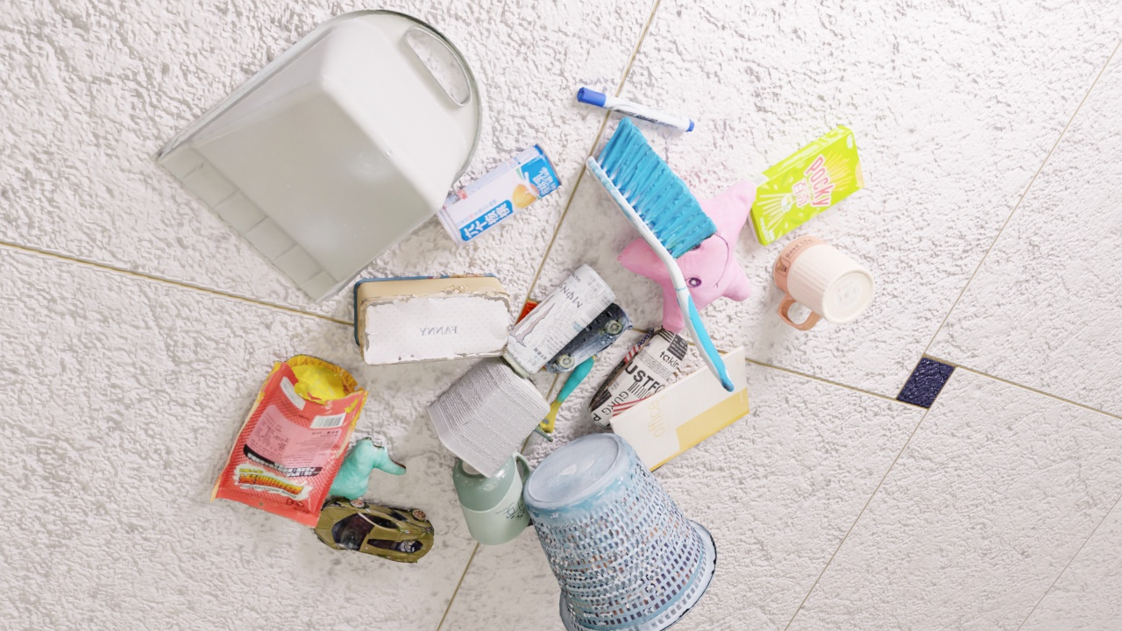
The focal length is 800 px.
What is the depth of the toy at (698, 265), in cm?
96.7
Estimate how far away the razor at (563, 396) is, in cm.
103.0
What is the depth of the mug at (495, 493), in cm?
103.6
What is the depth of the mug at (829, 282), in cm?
103.7
